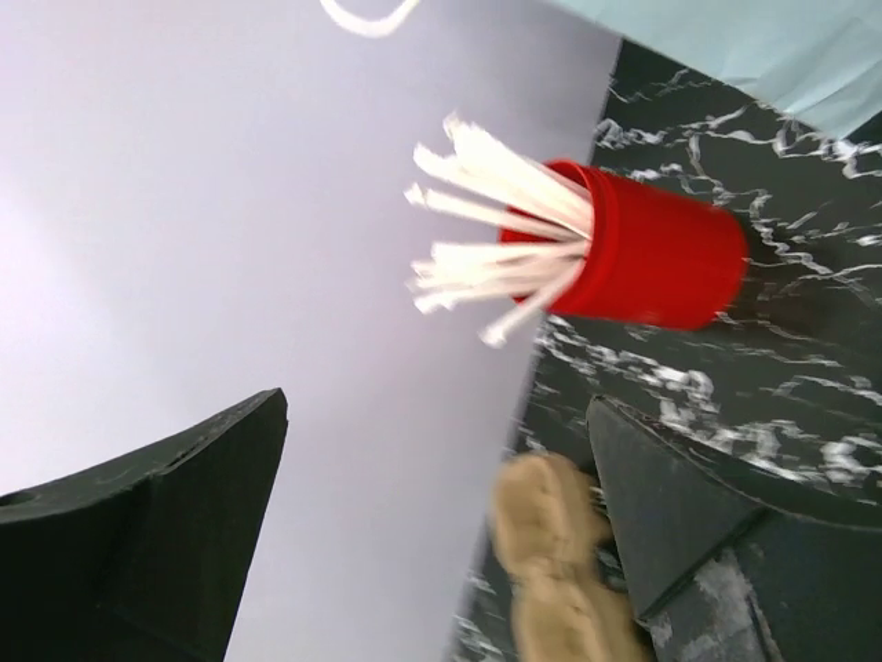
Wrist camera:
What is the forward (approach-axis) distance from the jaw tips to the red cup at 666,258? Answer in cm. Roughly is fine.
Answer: 20 cm
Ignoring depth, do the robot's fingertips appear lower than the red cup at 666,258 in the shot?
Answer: Yes
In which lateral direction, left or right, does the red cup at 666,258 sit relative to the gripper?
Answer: Right
